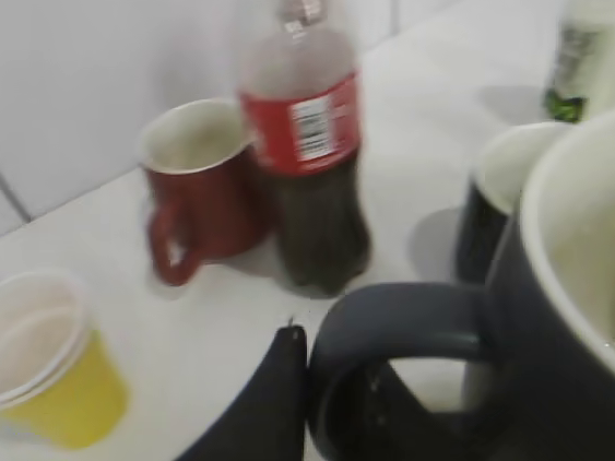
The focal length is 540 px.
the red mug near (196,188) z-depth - 33 centimetres
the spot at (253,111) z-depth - 25 centimetres
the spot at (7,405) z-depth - 24 centimetres
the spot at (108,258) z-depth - 40 centimetres
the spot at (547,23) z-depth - 53 centimetres
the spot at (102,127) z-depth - 44 centimetres
